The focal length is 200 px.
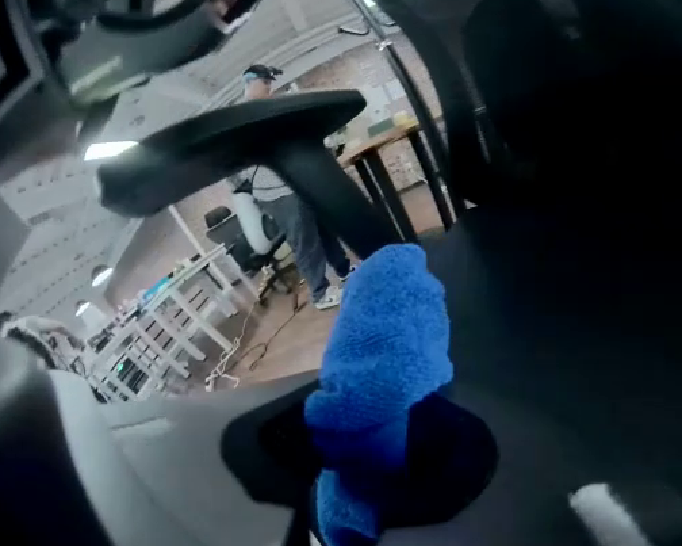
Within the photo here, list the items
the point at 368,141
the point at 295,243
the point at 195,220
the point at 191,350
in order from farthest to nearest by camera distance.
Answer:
1. the point at 195,220
2. the point at 191,350
3. the point at 295,243
4. the point at 368,141

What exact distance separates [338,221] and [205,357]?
2.396 meters

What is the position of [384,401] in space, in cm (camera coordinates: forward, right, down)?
(6.5, 1.5, 4.6)

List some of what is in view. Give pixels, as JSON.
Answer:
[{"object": "dark seat", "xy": [619, 333]}]

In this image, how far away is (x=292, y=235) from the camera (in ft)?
3.953

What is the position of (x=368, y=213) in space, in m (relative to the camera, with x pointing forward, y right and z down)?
(0.200, 0.027, -0.060)

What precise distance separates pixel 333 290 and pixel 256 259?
3.510 ft

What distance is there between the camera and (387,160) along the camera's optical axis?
2562 mm

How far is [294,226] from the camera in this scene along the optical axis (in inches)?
46.19

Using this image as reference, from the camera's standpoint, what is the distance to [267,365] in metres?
1.242

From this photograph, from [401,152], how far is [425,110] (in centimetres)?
238.8

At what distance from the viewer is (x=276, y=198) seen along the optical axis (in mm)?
1081

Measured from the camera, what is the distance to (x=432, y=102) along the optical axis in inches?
86.04

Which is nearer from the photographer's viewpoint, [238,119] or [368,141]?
[238,119]

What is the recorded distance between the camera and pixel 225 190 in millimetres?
3213

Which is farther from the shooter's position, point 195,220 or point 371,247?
point 195,220

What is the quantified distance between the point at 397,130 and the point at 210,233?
2220mm

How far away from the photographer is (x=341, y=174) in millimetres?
184
